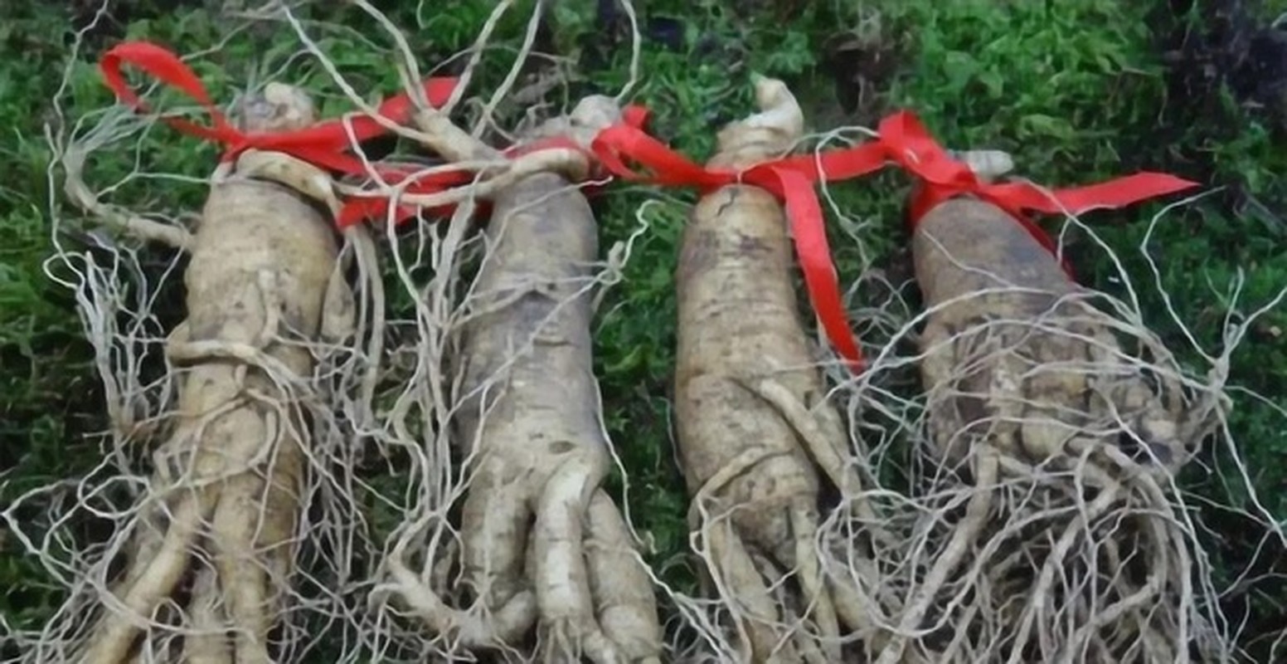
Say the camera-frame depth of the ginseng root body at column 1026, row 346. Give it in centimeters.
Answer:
49.1
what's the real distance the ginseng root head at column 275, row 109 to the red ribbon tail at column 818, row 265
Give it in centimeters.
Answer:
12.6
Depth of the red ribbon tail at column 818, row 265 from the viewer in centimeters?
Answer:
51.0
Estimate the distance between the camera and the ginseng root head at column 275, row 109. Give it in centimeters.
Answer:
54.0
